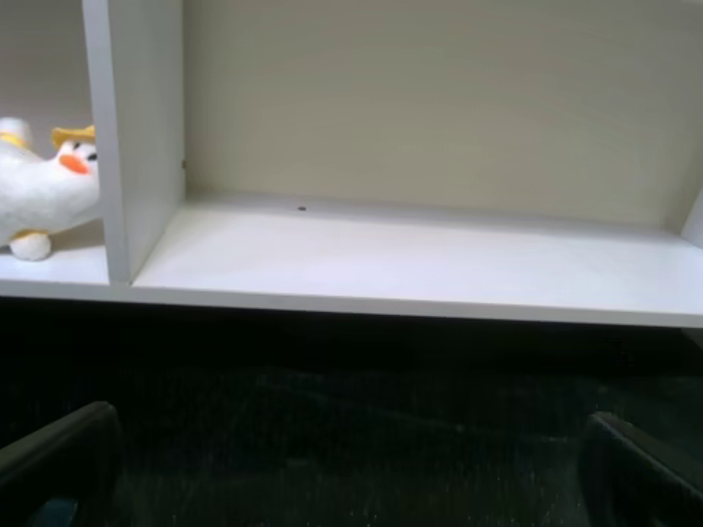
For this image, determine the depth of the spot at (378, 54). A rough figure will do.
around 0.44 m

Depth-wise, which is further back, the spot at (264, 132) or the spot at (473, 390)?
the spot at (264, 132)

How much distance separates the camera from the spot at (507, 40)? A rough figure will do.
around 0.44 m

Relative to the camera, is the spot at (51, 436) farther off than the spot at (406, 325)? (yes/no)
no

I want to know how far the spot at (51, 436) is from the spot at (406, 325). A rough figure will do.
around 0.36 m

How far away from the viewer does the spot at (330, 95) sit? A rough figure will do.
around 0.46 m

